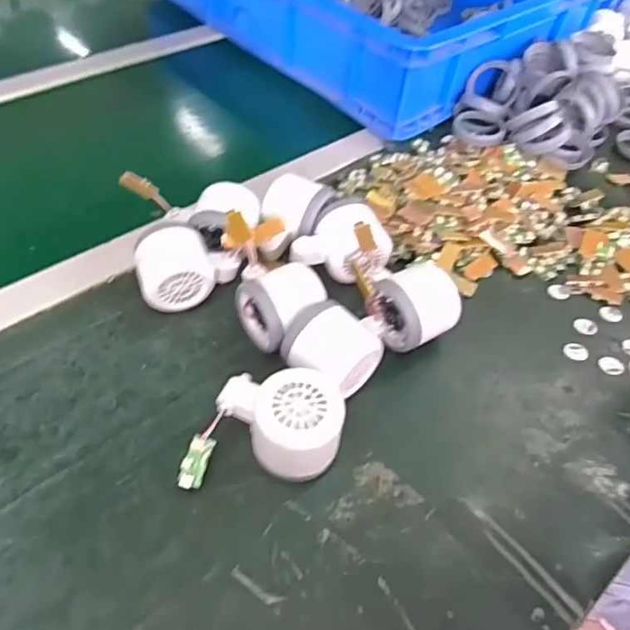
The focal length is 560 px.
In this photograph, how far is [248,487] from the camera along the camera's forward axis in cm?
38.1

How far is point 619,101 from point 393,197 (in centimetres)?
29.3

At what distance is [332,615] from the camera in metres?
0.341

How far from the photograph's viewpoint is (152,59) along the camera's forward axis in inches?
29.77

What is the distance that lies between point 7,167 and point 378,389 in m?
0.603

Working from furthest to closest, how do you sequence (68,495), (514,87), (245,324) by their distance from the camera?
(514,87) > (245,324) > (68,495)

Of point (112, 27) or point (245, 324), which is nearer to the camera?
point (245, 324)

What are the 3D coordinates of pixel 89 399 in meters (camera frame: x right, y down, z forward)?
(-0.166, 0.062, 0.412)

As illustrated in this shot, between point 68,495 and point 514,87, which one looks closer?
point 68,495

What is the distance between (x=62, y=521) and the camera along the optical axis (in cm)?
35.7

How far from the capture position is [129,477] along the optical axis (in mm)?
378

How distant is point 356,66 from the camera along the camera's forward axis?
62.3 cm

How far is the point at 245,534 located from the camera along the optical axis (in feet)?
1.193

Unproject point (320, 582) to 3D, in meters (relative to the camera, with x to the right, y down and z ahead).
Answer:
(0.003, 0.159, 0.352)

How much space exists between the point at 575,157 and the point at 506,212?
14.7 centimetres

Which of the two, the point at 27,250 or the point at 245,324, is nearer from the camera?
the point at 245,324

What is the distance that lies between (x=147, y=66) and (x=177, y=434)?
57.8 centimetres

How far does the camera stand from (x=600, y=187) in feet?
2.030

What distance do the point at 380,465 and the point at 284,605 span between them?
0.356 ft

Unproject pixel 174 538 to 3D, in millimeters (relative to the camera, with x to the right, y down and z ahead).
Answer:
(-87, 138, 356)

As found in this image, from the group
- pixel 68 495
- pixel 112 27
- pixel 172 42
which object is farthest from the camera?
pixel 112 27

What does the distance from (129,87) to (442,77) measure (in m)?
0.429

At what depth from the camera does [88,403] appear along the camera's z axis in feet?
1.345
